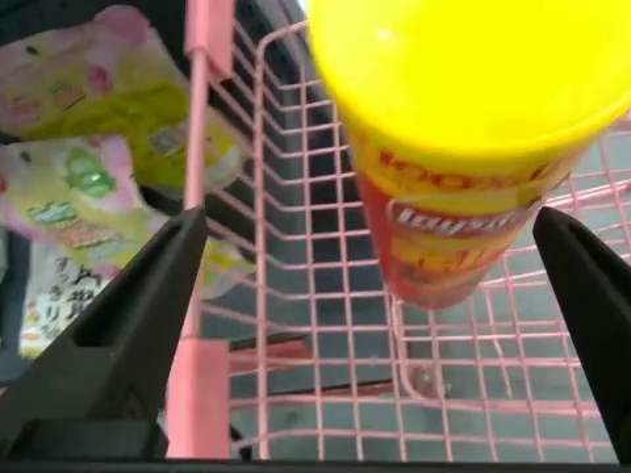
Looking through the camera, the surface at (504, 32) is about 0.070m away.
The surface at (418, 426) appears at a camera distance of 0.805m.
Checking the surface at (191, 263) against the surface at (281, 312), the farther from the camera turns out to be the surface at (281, 312).
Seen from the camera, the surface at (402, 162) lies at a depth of 0.079m.
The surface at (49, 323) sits 0.461m from the camera.
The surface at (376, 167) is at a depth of 0.091m.
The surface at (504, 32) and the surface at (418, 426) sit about 0.850m from each other.
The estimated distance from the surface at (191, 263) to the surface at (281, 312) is 0.300m.
